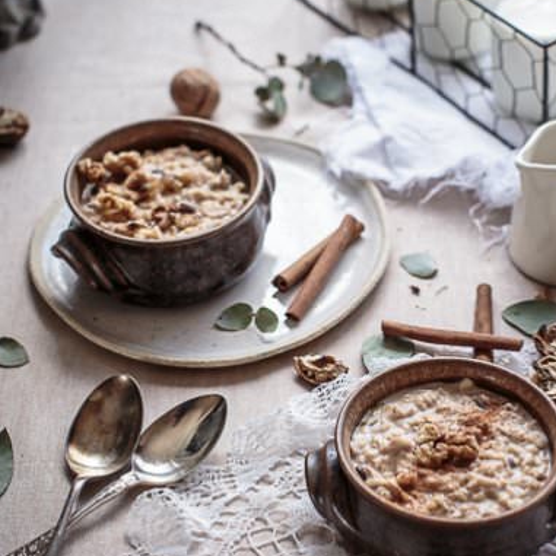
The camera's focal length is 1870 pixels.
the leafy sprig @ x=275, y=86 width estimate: 1.8 in
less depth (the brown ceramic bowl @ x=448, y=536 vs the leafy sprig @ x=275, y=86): the brown ceramic bowl
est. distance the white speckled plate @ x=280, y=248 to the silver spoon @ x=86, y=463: 7.7 in
